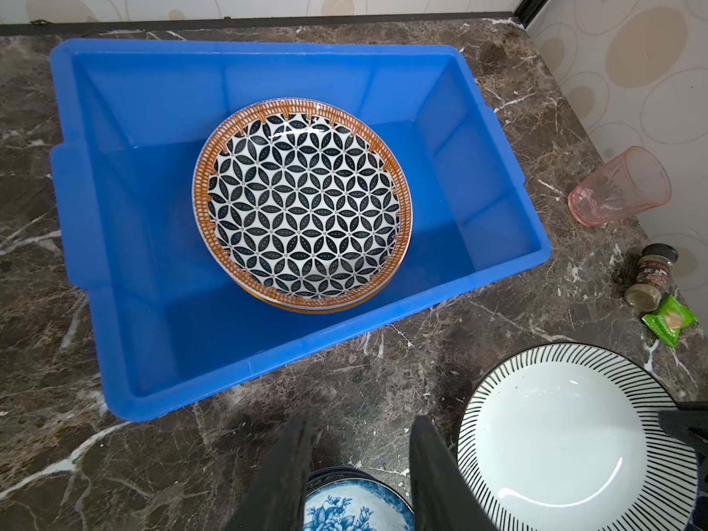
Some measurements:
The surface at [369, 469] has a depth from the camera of 27.8cm.
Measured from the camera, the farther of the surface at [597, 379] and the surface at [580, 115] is the surface at [580, 115].
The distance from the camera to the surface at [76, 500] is 21.7cm.
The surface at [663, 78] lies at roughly 48.3cm from the camera.
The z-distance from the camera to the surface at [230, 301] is 27.6cm.
